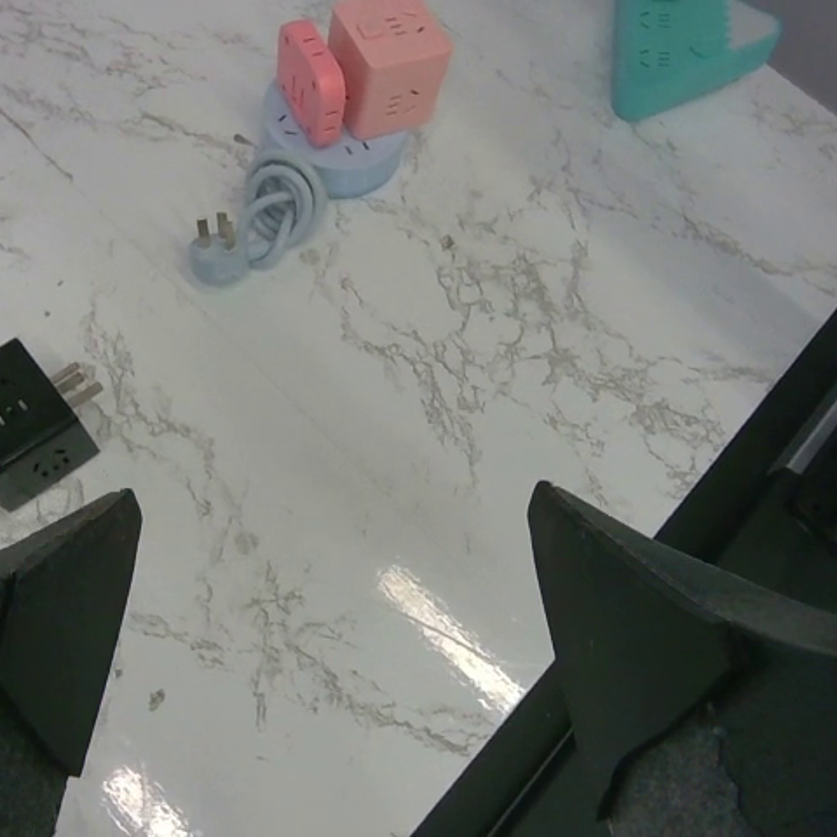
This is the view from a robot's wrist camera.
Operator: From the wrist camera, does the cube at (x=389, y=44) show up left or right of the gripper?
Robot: Right, judging by the image.
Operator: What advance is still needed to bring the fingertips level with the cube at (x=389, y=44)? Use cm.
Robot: 35.9 centimeters more.
